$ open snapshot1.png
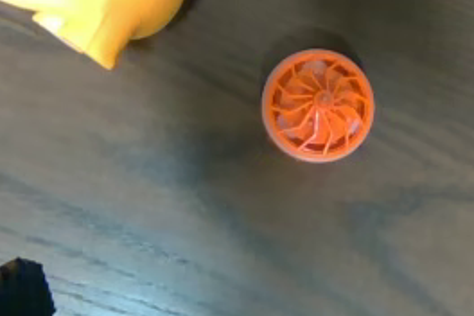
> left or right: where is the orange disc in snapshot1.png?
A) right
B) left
A
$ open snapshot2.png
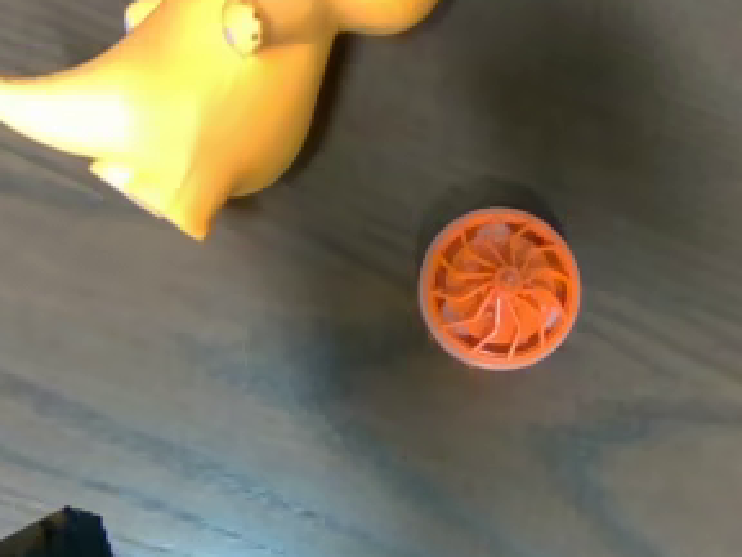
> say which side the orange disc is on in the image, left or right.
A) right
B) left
A
